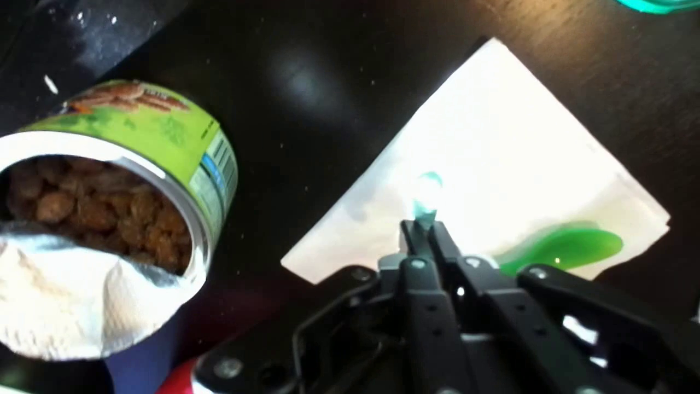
pixel <489, 209> to the opened nut can near <181, 142> dist (mm): 161
camera range to the opened nut can near <181, 142> (mm): 151
pixel <449, 369> or pixel <664, 151> nearer camera: pixel <449, 369>
closest to lens, pixel <417, 331> or pixel <489, 209>: pixel <417, 331>
pixel <445, 196> z distance from camera (mm): 218
